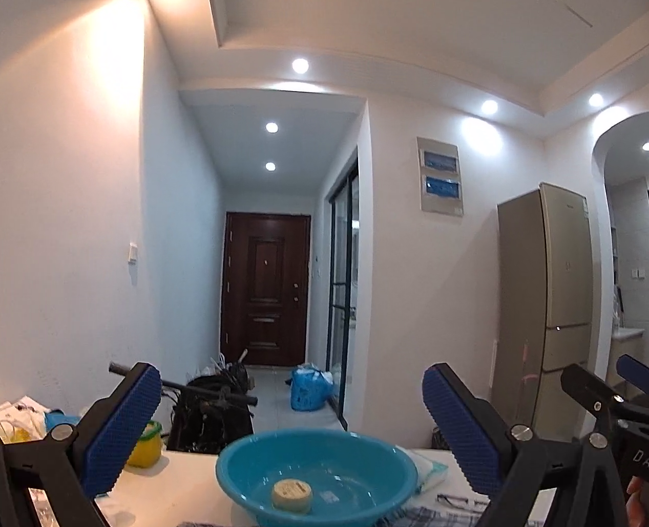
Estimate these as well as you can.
<question>What's the depth of point x=244, y=416 in this frame? (in meters)</question>
<answer>About 1.28 meters.</answer>
<question>When you look at this picture and think about how far things are from the camera, which would you say is nearer, point x=376, y=257 or point x=188, y=293?</question>
<answer>Point x=376, y=257.</answer>
<question>Nearer to camera: point x=227, y=19, or point x=304, y=425?</question>
<answer>Point x=227, y=19.</answer>
<question>I'm checking: point x=478, y=119 further than 0.93 meters from the camera? (yes/no)</question>
<answer>Yes.</answer>
<question>How far is point x=557, y=257 away from point x=478, y=119? (in meters)</question>
<answer>About 1.21 meters.</answer>
<question>Point x=304, y=425 to point x=376, y=257, how far? (in meters)</question>
<answer>About 1.59 meters.</answer>
<question>At what distance from the camera does point x=557, y=257 appear? (in meters)</question>
<answer>About 1.45 meters.</answer>
